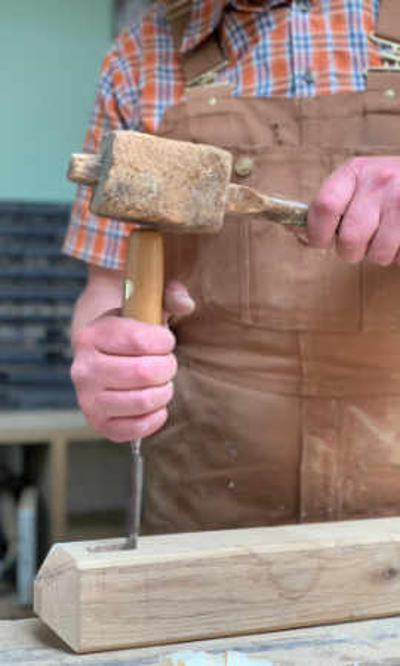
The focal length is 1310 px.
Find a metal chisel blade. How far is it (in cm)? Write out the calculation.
Position in the image: (135, 495)
Endpoints: (134, 548), (138, 440)
Apparent size = √((138 − 134)² + (548 − 440)²) = 108 px
Real size ≈ 8.0 cm
Distance = focal length × real size / apparent size = 1310 × 8.0 / 108 = 97.0 cm
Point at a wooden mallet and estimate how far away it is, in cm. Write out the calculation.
Position in the image: (166, 202)
Endpoints: (92, 202), (305, 207)
Apparent size = √((305 − 92)² + (207 − 202)²) = 213 px
Real size ≈ 14.6 cm
Distance = focal length × real size / apparent size = 1310 × 14.6 / 213 = 89.8 cm
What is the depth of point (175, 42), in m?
1.206
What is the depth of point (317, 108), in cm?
111.3
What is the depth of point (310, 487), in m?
1.124
